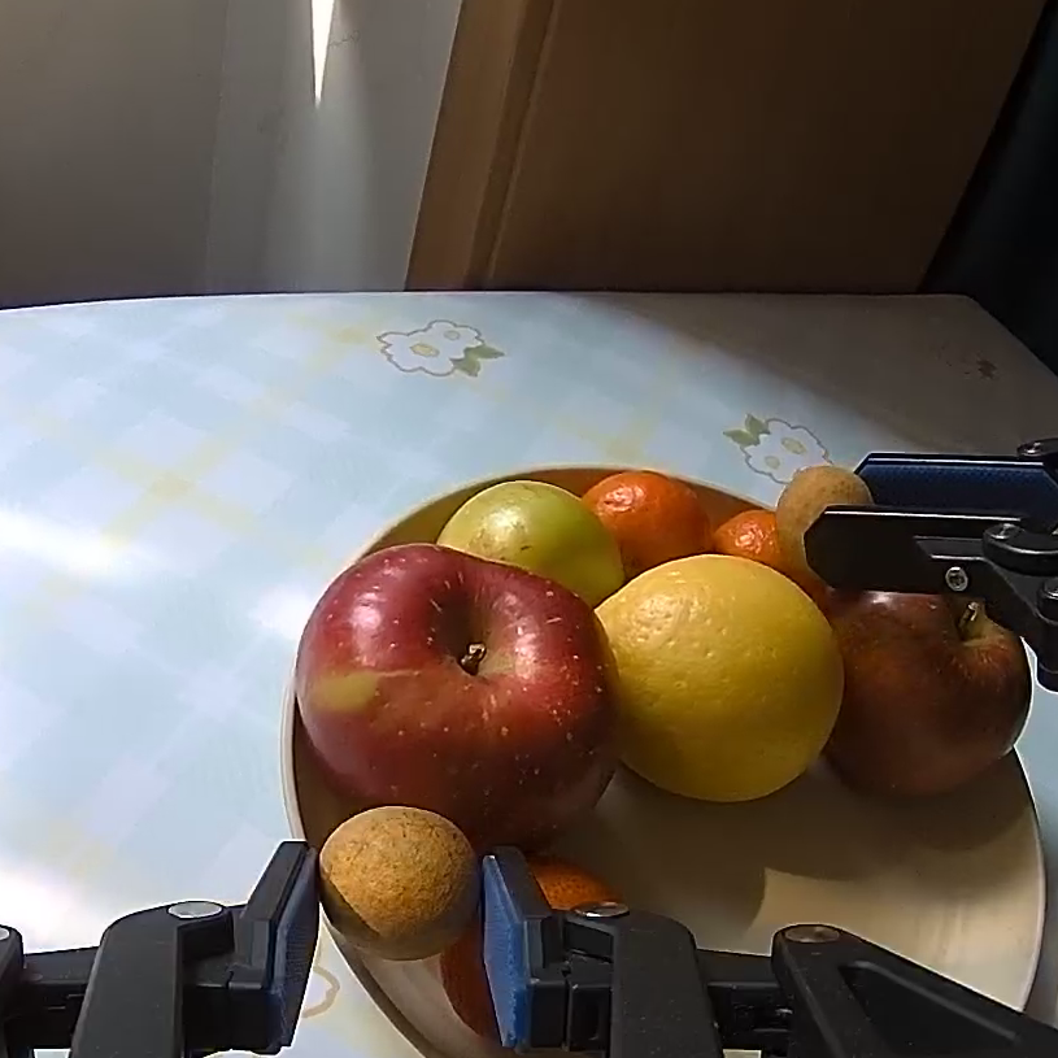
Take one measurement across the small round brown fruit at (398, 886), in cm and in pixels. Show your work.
Physical span ≈ 2.5 cm
Edge pixels: (398, 806), (398, 961)
Span in the image = 961 - 806 = 155 px
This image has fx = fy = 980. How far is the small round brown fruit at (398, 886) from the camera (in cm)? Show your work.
Distance = focal length · physical span / span in the image = 980 · 2.5 / 155 = 15.8 cm
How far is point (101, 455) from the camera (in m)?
0.293
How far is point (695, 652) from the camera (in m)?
0.200
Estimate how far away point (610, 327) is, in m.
0.393
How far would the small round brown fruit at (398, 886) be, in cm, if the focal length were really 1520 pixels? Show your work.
Distance = focal length · physical span / span in the image = 1520 · 2.5 / 155 = 24.5 cm
